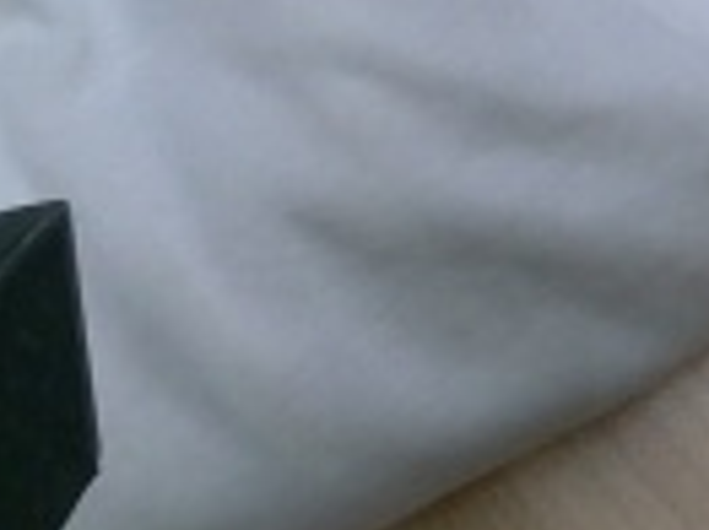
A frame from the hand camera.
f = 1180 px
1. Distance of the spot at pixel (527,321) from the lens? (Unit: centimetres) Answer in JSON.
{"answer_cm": 13}
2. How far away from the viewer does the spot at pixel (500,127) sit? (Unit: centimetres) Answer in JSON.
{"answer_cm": 12}
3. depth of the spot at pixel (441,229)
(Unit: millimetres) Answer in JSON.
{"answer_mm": 124}
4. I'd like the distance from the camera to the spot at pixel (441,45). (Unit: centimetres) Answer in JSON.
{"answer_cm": 13}
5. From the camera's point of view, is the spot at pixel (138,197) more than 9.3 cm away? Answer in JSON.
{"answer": true}
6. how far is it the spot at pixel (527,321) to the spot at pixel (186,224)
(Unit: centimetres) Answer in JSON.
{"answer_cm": 4}
